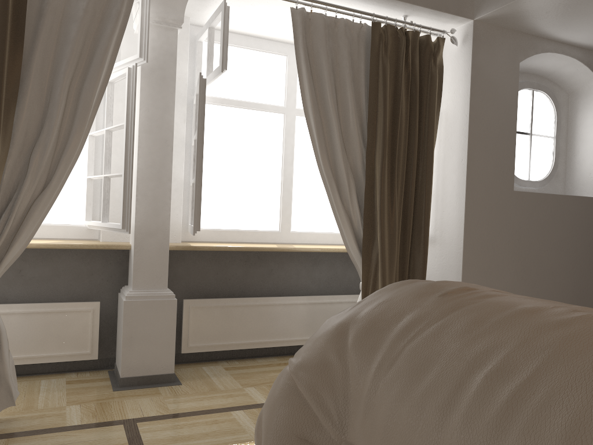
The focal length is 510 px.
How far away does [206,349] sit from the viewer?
3.40 meters

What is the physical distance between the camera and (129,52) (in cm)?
326

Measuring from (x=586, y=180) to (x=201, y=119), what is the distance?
2.86 metres

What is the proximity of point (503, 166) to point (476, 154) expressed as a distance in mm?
239

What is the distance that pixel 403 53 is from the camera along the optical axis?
312cm

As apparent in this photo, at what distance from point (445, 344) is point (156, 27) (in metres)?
2.80

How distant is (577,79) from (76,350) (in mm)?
3934

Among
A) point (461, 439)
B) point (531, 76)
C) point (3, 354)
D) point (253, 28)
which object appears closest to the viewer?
point (461, 439)

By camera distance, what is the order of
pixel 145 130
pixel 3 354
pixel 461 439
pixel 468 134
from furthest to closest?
1. pixel 468 134
2. pixel 145 130
3. pixel 3 354
4. pixel 461 439

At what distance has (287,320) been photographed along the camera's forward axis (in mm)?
3637

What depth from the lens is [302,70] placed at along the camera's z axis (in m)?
2.97

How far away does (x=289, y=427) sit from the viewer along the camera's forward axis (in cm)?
82

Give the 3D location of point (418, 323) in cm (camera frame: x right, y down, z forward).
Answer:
(19, 15, 78)

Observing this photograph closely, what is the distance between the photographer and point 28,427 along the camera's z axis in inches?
91.9

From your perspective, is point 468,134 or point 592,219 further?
point 592,219

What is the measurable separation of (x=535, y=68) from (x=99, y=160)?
10.2ft

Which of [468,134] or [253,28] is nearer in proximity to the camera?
[468,134]

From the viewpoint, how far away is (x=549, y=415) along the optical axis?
52cm

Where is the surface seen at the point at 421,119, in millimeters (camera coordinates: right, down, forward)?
(793, -650, 3250)

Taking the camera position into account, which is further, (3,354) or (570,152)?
(570,152)

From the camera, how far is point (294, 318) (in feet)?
12.0

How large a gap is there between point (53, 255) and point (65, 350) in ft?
1.89

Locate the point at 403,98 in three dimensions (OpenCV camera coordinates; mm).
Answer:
(669, -770, 3198)
